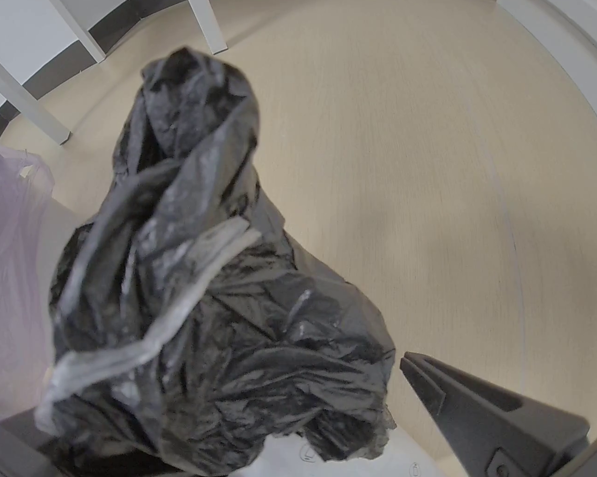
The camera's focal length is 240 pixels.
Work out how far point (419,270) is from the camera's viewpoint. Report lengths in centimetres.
around 15.5 centimetres

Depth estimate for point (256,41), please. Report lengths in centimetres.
around 30.2 centimetres

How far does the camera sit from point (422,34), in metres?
around 0.261 metres

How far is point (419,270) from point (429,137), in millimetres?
around 124 millimetres

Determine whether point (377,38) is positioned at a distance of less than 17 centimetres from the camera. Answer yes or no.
no

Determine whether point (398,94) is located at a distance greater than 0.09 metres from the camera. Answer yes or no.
yes

